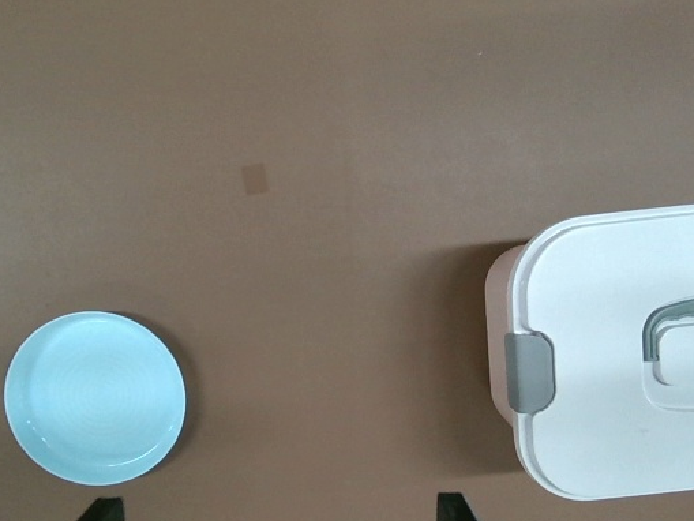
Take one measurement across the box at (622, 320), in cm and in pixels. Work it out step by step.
True size ≈ 23.4 cm
Edges: (612, 213), (640, 496)
Apparent size = √((640 − 612)² + (496 − 213)²) = 284 px
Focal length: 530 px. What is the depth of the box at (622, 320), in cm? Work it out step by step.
Depth = focal length × true size / apparent size = 530 × 23.4 / 284 = 43.7 cm
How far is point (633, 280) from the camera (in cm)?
41.2
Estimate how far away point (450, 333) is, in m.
0.570
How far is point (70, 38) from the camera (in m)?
0.524
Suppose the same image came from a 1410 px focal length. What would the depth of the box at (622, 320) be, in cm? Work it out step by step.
Depth = focal length × true size / apparent size = 1410 × 23.4 / 284 = 116.2 cm
